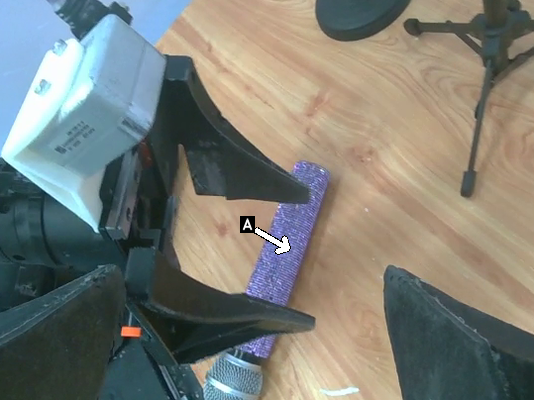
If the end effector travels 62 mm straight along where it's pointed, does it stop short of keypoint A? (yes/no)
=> Yes
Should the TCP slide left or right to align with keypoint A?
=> Right
